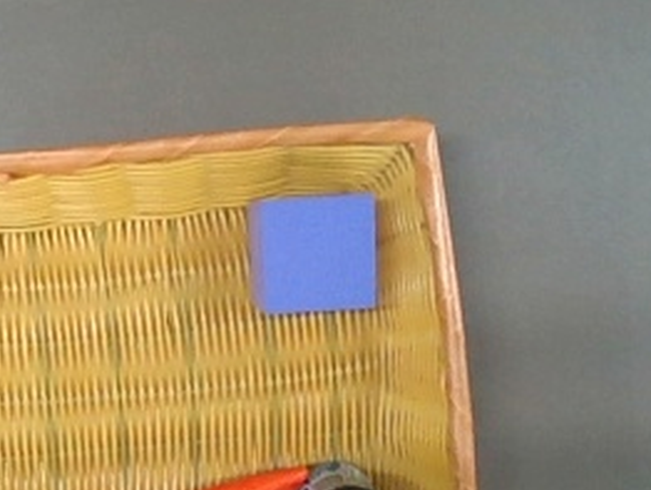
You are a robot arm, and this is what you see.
What is the distance between the camera and the spot at pixel (359, 145) (inches)? Return JSON. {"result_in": 21.1}
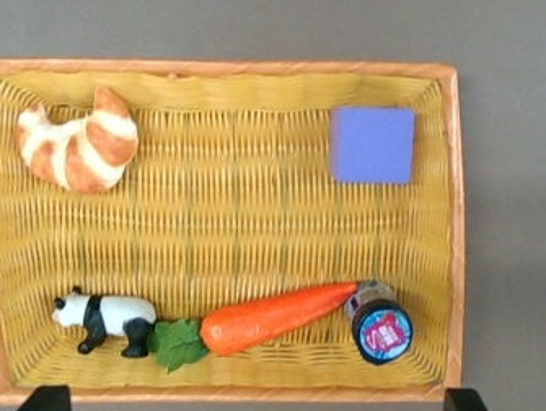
What is the distance between the camera and the spot at pixel (41, 325) (inches)? Return JSON. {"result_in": 22.4}
